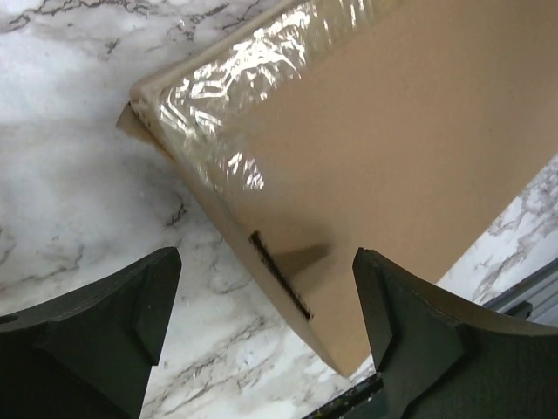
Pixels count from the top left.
Give the depth of pixel (x=400, y=55) relative to the camera. Use inches. Roughly is fine. Digits only.
=> 6
Compare pixel (x=30, y=186) with pixel (x=456, y=285): which one is closer to the camera?
=> pixel (x=30, y=186)
Does pixel (x=330, y=136) fall at a range of less than 4.1 in from the camera? Yes or no?
=> no
Work out how far pixel (x=104, y=255) is from the camera's viewpoint. Use inches. Roughly is fine. Digits only.
=> 7
whats closer to the camera pixel (x=311, y=330) or pixel (x=188, y=142)
=> pixel (x=188, y=142)
